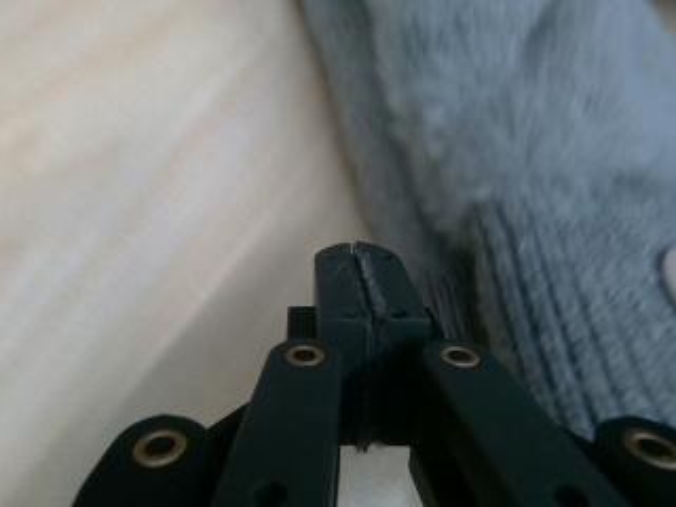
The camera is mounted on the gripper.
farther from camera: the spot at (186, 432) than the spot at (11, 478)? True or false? False.
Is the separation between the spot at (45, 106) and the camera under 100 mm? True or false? False.
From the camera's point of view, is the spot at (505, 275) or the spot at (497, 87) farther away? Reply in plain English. The spot at (497, 87).
